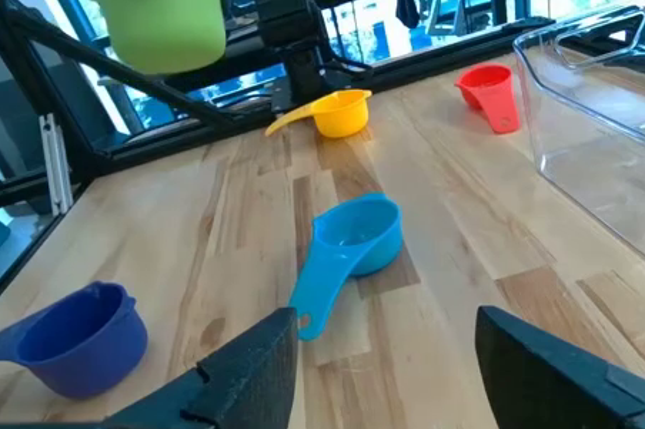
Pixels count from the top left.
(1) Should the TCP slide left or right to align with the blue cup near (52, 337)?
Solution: left
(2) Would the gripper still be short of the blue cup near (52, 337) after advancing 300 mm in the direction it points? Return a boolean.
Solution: False
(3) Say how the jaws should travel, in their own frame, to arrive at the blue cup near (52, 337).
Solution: 222 mm left, 120 mm down and 188 mm forward
